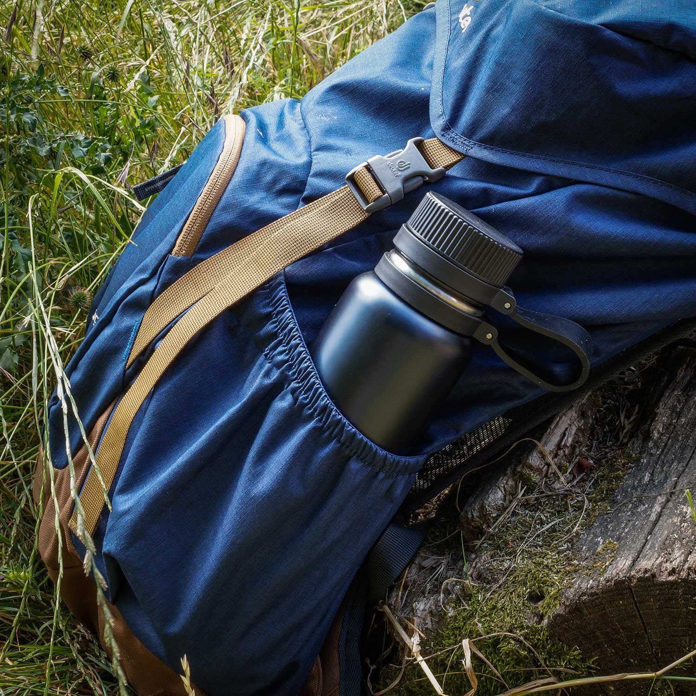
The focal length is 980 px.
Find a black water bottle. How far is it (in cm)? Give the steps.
Position in the image: (410, 322)
Edges: (354, 424), (471, 214)
Apparent size = sqrt((471 - 354)^2 + (424 - 214)^2) = 240 px
Physical size: about 12.8 cm
Distance = focal length * physical size / apparent size = 980 * 12.8 / 240 = 52.3 cm
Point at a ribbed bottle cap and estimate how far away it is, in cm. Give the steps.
Position in the image: (464, 239)
Edges: (417, 208), (513, 269)
Apparent size = sqrt((513 - 417)^2 + (269 - 208)^2) = 114 px
Physical size: about 5.9 cm
Distance = focal length * physical size / apparent size = 980 * 5.9 / 114 = 50.7 cm
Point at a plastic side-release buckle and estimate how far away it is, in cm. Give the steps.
Position in the image: (395, 175)
Edges: (353, 195), (426, 161)
Apparent size = sqrt((426 - 353)^2 + (195 - 161)^2) = 81 px
Physical size: about 4.4 cm
Distance = focal length * physical size / apparent size = 980 * 4.4 / 81 = 53.2 cm
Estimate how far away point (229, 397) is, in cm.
57.1
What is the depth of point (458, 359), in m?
0.525
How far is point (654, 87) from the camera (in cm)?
50.4
